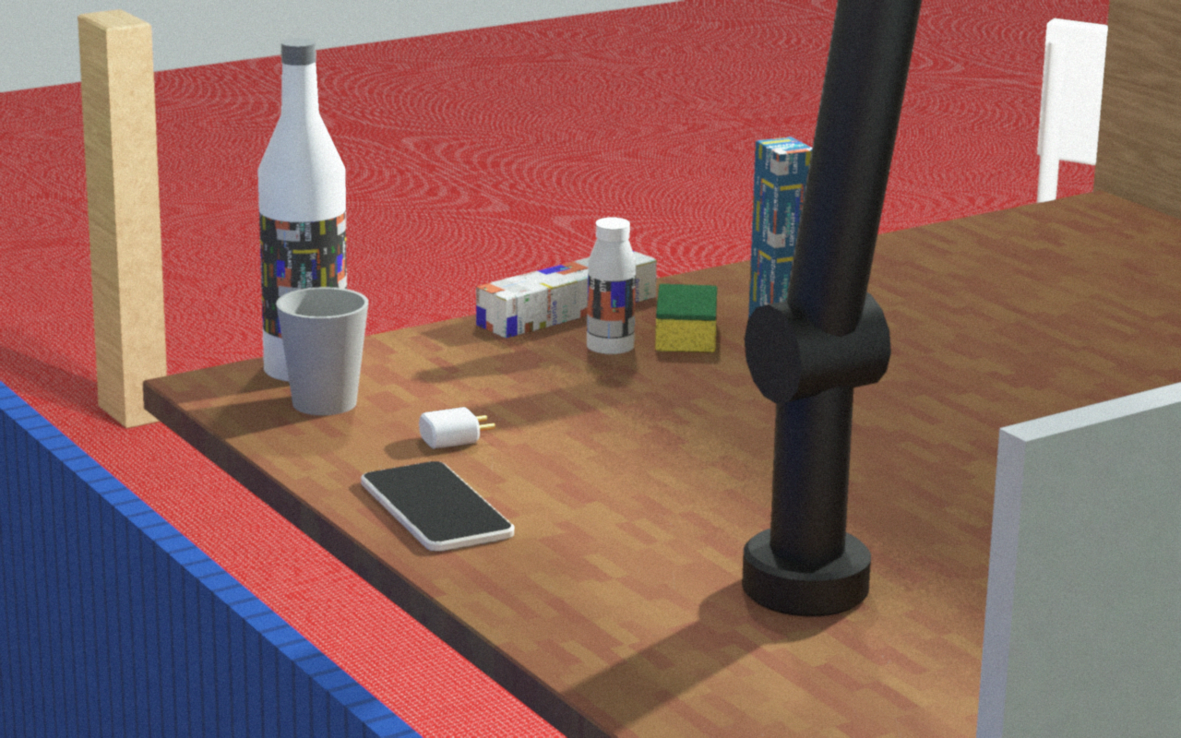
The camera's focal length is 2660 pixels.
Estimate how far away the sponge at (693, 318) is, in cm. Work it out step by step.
Real span ≈ 5.4 cm
Edge pixels: (656, 317), (715, 319)
Span in the image = √((715 - 656)² + (319 - 317)²) = 59 px
Distance from the camera = focal length · real span / span in the image = 2660 · 5.4 / 59 = 243.5 cm
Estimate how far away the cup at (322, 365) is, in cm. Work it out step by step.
Real span ≈ 11.4 cm
Edge pixels: (322, 288), (322, 414)
Span in the image = 414 - 288 = 126 px
Distance from the camera = focal length · real span / span in the image = 2660 · 11.4 / 126 = 240.7 cm
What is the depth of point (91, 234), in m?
4.645
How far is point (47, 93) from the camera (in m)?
6.760
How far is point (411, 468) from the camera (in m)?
2.173
